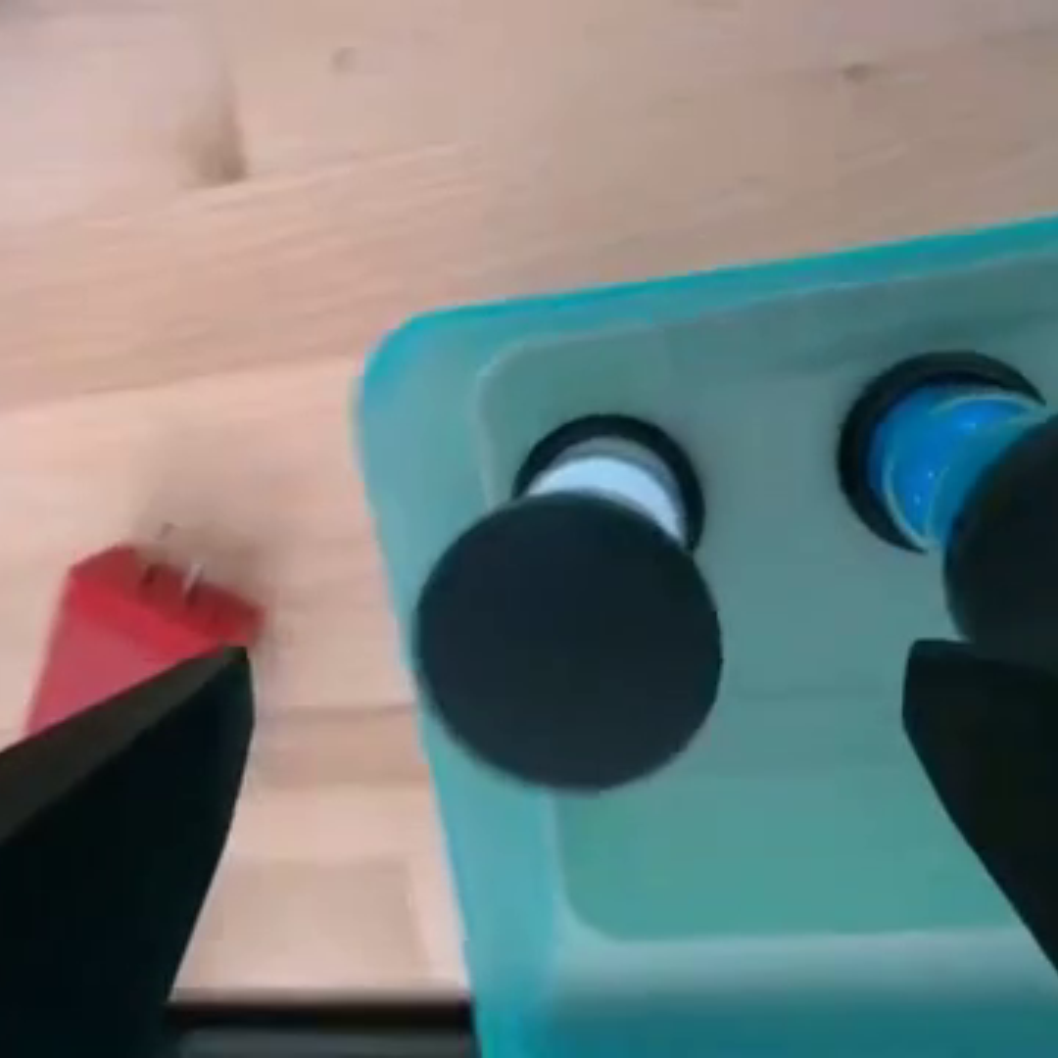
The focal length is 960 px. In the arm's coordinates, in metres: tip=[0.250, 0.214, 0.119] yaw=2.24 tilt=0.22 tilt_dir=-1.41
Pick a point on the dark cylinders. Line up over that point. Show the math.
Dark cylinders: pixel (565, 636)
Going straight down, the gripper lands at: (615, 601)
Error right in the picture: about -0.007 m
Error up in the picture: about -0.006 m
Picture right, in the arm's axes = (cos(yaw), sin(yaw)) = (cos(2.24), sin(2.24)) = (-0.620, 0.784)
Picture up, in the arm's axes = (-sin(yaw), cos(yaw)) = (-0.784, -0.620)
Move = error right * picture right + error up * picture up = -0.007 * (-0.620, 0.784) + (-0.006) * (-0.784, -0.620) = (0.009, -0.002) m
Goal = tip + move = (0.250, 0.214) + (0.009, -0.002) = (0.259, 0.212) m
Length of the move = sqrt(0.009^2 + (-0.002)^2) = 0.009 m
Lined up to begin with (within 0.02 m)? 0.009 < 0.02, so yes
